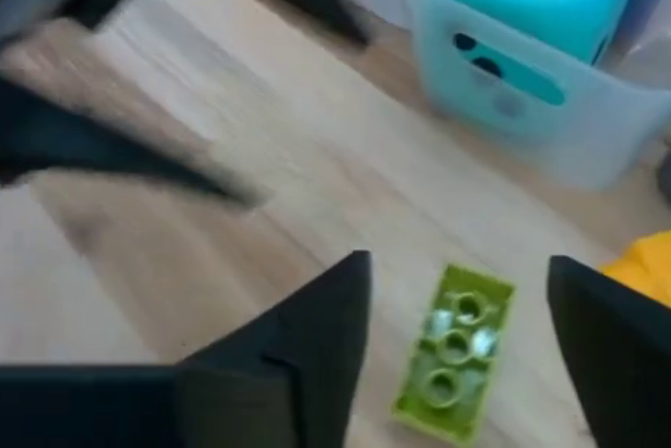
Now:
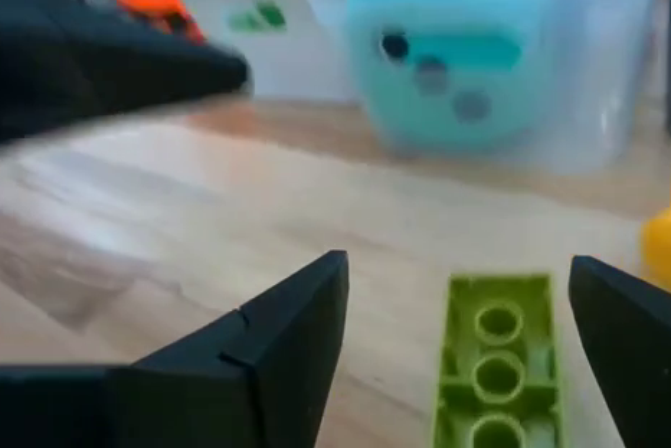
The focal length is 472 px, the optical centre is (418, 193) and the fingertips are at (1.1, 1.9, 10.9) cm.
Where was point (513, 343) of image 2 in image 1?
[473, 326]
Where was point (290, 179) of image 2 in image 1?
[338, 97]
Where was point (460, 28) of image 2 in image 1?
[522, 59]
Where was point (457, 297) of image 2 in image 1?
[448, 278]
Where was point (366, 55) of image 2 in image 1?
[436, 34]
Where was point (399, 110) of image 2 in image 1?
[448, 80]
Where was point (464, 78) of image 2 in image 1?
[510, 89]
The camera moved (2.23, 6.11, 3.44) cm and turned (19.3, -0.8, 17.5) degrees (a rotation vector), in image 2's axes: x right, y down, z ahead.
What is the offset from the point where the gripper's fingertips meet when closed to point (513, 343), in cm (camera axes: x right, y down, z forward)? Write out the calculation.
Match in image 1: (473, 326)
Lens distortion: small
Corrected for the turn = (473, 326) rotated by (-19.3, 0.8, -17.5) degrees = (560, 492)
Shift in y = 492 - 343 = 149 px
Pixels from centre = 492 - 193 = 299 px
Depth = (focal length · move down - pixels from centre · move ahead) / shift = (472 · 6.11 - 299 · 3.44) / 149 = (2883.92 - 1028.56) / 149 = 1855.36 / 149 = 12.5 cm
Right of the camera = (x - centre x) · depth / focal length = (513 - 418) · 12.5 / 472 = 2.5 cm
Down from the camera = (y - centre y) · depth / focal length = (343 - 193) · 12.5 / 472 = 4.0 cm
Offset = (right, down, depth) - fingertips = (2.5, 4.0, 12.5) - (1.1, 1.9, 10.9) = (1.4, 2.1, 1.6) cm
Between the fingers? no
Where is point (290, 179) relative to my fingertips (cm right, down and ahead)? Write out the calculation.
Match in image 1: (338, 97)
Lens distortion: small
Corrected for the turn = (338, 97) rotated by (-19.3, 0.8, -17.5) degrees = (344, 283)
Shift in y = 283 - 179 = 104 px
Pixels from centre = 283 - 193 = 90 px
Depth = (focal length · move down - pixels from centre · move ahead) / shift = (472 · 6.11 - 90 · 3.44) / 104 = (2883.92 - 309.6) / 104 = 2574.32 / 104 = 24.8 cm
Right of the camera = (x - centre x) · depth / focal length = (290 - 418) · 24.8 / 472 = -6.7 cm
Down from the camera = (y - centre y) · depth / focal length = (179 - 193) · 24.8 / 472 = -0.7 cm
Offset = (right, down, depth) - fingertips = (-6.7, -0.7, 24.8) - (1.1, 1.9, 10.9) = (-7.8, -2.6, 13.9) cm
Between the fingers? no
